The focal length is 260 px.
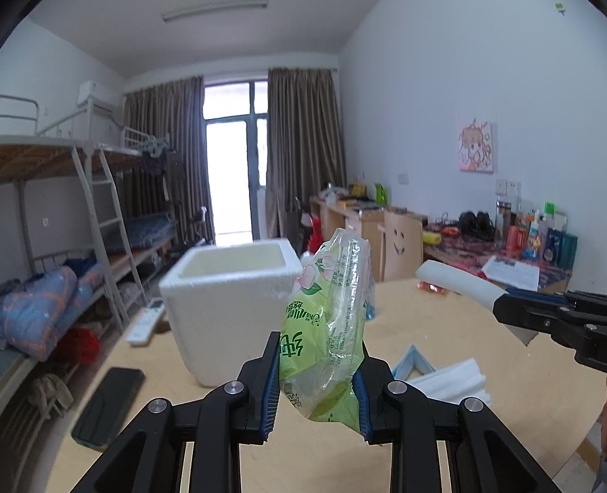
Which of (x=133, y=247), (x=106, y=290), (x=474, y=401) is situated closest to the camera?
(x=474, y=401)

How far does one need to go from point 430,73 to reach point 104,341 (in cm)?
317.0

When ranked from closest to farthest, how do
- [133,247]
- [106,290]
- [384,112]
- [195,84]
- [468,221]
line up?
[468,221]
[106,290]
[384,112]
[133,247]
[195,84]

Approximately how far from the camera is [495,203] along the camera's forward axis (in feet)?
3.646

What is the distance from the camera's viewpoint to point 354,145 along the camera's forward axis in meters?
3.196

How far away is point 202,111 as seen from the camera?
3.166m

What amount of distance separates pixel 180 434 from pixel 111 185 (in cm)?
208.8

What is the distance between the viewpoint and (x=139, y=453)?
45mm

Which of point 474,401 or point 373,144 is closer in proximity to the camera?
point 474,401

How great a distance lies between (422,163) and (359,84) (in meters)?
1.669

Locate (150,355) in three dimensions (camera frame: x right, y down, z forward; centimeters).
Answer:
(-27.3, 18.3, 36.6)

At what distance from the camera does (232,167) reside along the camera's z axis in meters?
3.590

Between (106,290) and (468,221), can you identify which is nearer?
(468,221)

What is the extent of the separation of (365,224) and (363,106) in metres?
1.840

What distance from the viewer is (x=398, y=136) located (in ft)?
6.808

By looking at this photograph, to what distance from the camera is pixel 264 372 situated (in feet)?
0.283

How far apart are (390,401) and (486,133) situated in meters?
1.579

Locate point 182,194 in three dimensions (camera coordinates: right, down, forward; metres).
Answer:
(-1.695, -0.752, 3.291)

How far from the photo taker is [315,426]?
242 mm

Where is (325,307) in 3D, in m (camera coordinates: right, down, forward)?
(0.009, 0.025, 0.104)

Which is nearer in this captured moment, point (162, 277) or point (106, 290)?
point (106, 290)

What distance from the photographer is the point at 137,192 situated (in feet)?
10.538

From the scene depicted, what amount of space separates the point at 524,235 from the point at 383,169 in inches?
69.77
